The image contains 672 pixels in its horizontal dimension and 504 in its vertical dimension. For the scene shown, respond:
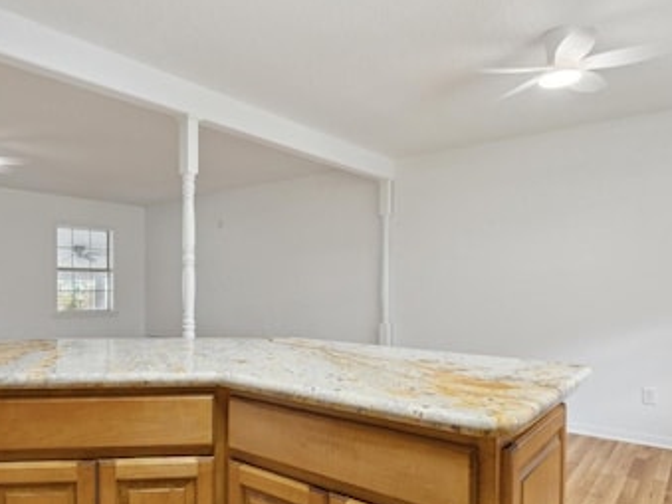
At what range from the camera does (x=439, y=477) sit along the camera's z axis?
3.76 ft

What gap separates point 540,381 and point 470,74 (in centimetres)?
252

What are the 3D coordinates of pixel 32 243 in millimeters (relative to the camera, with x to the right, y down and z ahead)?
(-4008, -126, 6520)

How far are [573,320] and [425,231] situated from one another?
1500 mm

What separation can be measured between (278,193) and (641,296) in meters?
3.80

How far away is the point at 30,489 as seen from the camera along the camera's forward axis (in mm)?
1336

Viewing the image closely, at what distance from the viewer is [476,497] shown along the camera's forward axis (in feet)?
3.64

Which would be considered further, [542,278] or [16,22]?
[542,278]

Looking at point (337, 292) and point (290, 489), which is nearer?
point (290, 489)

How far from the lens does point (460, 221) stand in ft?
17.7

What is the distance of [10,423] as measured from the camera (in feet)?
4.35

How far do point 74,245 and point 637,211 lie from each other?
651cm

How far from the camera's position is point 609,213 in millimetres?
4765

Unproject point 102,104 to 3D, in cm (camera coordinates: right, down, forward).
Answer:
(-167, -105, 365)

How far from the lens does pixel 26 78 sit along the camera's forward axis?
310 cm

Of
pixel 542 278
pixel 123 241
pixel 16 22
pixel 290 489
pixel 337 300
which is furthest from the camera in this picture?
pixel 123 241

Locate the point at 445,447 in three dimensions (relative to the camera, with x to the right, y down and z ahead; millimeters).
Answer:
(212, 403, 1144)

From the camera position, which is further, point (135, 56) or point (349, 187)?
point (349, 187)

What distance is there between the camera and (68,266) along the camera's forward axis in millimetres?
7119

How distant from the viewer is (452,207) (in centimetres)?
545

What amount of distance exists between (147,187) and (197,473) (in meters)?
5.78

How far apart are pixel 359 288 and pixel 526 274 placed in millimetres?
1664

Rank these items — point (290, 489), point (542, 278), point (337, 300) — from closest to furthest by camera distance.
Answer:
point (290, 489), point (542, 278), point (337, 300)
